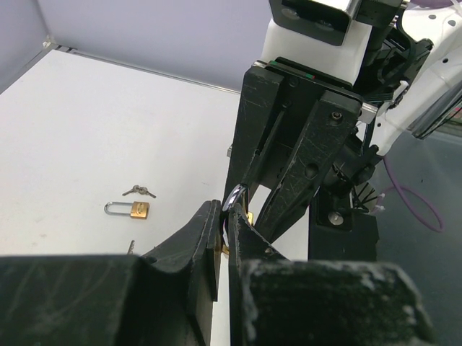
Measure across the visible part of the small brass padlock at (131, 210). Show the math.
Actual span ≈ 7.5 cm
Opposite edges: (105, 210), (148, 210)
Span in the image = 148 - 105 = 43 px
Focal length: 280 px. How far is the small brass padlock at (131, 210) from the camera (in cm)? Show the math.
Depth = focal length · actual span / span in the image = 280 · 7.5 / 43 = 48.8 cm
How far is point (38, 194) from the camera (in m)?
0.486
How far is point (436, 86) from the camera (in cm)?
39.9
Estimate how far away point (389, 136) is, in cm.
44.6
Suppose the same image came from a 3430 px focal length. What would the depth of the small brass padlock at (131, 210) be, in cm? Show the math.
Depth = focal length · actual span / span in the image = 3430 · 7.5 / 43 = 598.3 cm
